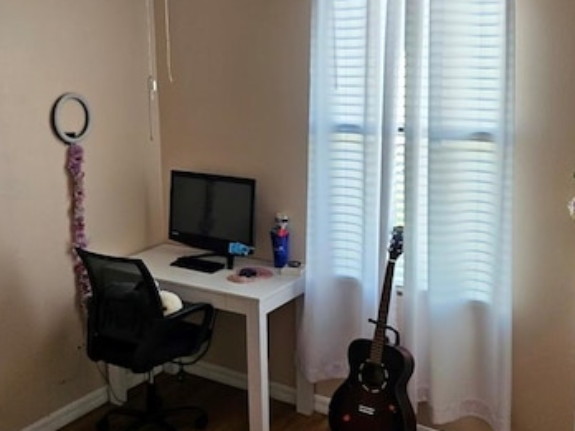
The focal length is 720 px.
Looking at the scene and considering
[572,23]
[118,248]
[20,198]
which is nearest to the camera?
[572,23]

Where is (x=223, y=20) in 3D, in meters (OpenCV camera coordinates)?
(-0.32, -0.98, 3.51)

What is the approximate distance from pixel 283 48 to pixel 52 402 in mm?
2025

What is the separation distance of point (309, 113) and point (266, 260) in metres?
0.82

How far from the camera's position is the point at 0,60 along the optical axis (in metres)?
3.00

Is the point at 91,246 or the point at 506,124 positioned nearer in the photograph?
the point at 506,124

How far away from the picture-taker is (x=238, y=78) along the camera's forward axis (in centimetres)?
354

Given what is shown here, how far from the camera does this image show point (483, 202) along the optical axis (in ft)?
9.66

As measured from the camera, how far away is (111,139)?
3.60 metres

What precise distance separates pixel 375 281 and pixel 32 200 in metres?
1.59

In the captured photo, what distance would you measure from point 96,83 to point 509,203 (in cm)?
200

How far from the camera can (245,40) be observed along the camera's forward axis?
3.47 metres

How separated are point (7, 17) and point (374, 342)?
6.88 feet

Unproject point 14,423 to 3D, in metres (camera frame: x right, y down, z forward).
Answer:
(-1.25, 0.94, 3.31)

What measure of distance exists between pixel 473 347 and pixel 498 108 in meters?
1.01

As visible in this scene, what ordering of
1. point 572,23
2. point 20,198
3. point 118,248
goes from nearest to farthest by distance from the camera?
1. point 572,23
2. point 20,198
3. point 118,248

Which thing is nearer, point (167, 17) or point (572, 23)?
point (572, 23)

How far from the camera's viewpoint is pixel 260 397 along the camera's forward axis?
324 centimetres

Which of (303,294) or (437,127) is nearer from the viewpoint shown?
(437,127)

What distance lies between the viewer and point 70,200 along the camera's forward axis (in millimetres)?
3419

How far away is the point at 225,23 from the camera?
3510mm

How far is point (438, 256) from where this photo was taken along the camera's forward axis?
3.04 m

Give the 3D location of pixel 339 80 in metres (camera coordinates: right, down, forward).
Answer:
(0.23, -0.61, 3.18)
